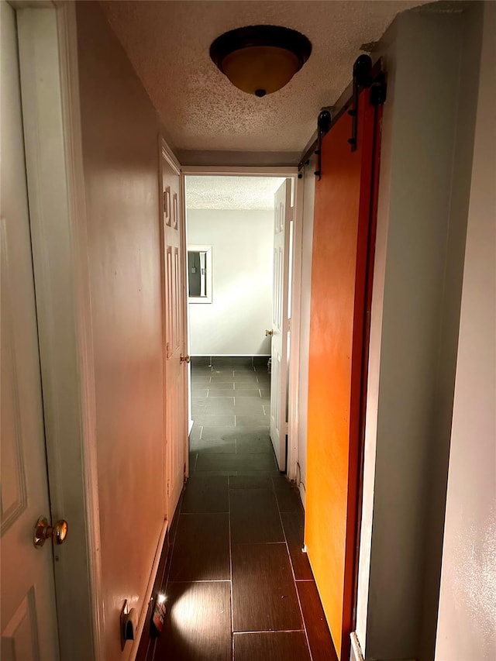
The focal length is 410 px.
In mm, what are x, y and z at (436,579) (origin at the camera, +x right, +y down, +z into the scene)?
(636, 839, 1388)

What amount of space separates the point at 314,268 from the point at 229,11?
3.72 ft

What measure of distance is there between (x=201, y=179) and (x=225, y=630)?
3.46 metres

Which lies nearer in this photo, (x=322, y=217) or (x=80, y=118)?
(x=80, y=118)

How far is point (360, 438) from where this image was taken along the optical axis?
1.51m

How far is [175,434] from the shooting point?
264 centimetres

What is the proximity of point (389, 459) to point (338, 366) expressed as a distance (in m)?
0.40

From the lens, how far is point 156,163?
199cm

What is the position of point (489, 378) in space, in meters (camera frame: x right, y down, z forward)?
(0.51, 0.10, 0.87)

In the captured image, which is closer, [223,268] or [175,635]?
[175,635]

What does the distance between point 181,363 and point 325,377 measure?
4.42 ft

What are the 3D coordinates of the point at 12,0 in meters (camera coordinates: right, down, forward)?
(-0.49, -0.69, 0.86)

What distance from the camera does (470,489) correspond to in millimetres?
936

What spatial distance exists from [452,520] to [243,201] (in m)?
4.68

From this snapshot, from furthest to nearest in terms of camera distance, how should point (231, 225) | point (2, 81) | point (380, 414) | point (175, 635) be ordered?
1. point (231, 225)
2. point (175, 635)
3. point (380, 414)
4. point (2, 81)

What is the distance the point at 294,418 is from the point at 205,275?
12.0 ft

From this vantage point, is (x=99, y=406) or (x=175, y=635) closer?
(x=99, y=406)

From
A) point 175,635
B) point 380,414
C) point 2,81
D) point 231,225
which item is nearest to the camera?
point 2,81

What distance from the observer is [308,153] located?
95.1 inches

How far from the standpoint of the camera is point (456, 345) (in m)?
1.26

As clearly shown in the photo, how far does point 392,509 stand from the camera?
1413 mm

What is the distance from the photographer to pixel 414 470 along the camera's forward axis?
1396 mm

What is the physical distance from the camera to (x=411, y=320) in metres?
1.32
